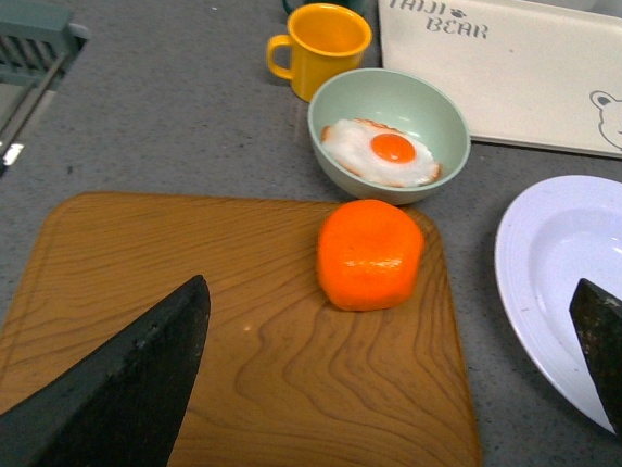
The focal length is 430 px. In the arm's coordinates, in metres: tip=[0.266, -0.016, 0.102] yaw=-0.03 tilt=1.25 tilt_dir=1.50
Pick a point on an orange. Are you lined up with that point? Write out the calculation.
Orange: at (368, 254)
Spot straight below the gripper: below the image
Offset right in the image: about 0.022 m
Offset up in the image: about 0.104 m
Image right, in the arm's axes = (cos(yaw), sin(yaw)) = (cos(-0.03), sin(-0.03)) = (1.000, -0.030)
Image up, in the arm's axes = (-sin(yaw), cos(yaw)) = (0.030, 1.000)
Move = offset right * image right + offset up * image up = 0.022 * (1.000, -0.030) + 0.104 * (0.030, 1.000) = (0.025, 0.103) m
Goal = tip + move = (0.266, -0.016) + (0.025, 0.103) = (0.291, 0.087) m
Distance to move = sqrt(0.025^2 + 0.103^2) = 0.106 m
Lined up (within 0.02 m)? 0.106 >= 0.02, so no
